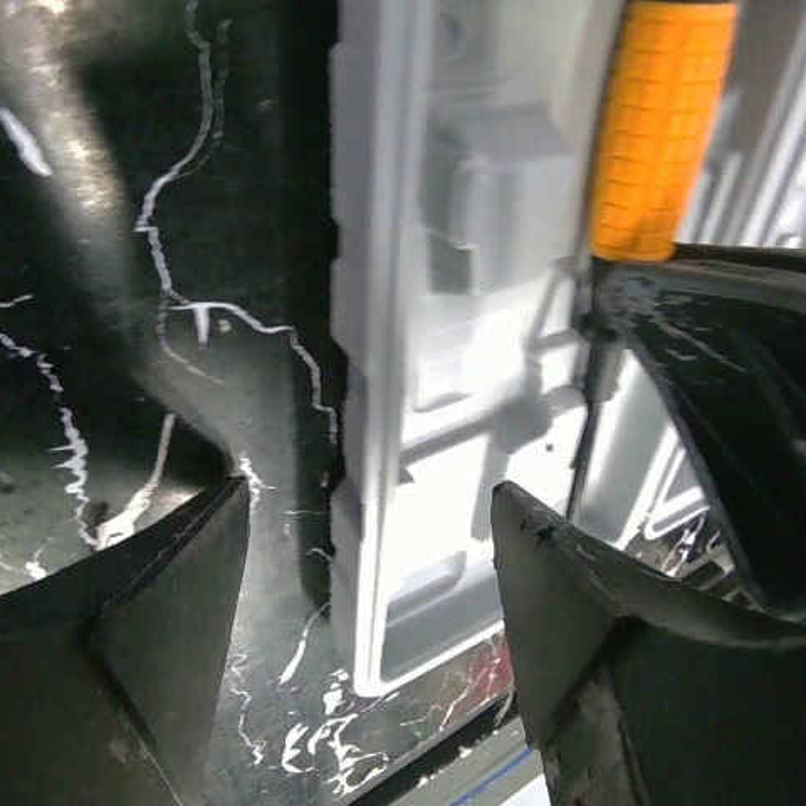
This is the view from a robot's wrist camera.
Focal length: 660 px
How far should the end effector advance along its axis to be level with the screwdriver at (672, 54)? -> Roughly 5.6 cm.
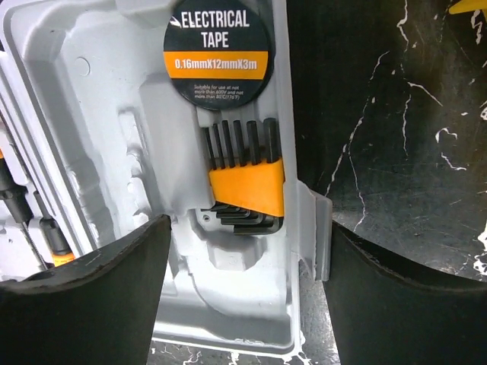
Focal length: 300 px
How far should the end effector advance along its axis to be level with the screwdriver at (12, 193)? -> Roughly 2.9 cm.
